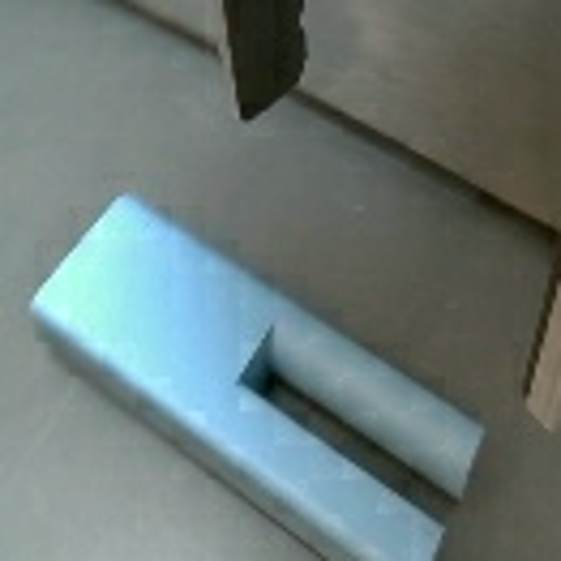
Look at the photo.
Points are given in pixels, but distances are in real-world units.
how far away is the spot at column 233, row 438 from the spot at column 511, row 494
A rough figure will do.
about 93mm
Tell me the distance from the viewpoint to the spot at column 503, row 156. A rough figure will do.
about 270mm
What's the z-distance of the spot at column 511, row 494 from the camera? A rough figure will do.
about 214mm
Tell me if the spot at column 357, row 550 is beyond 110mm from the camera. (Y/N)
Y
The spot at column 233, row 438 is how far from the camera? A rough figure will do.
about 209mm
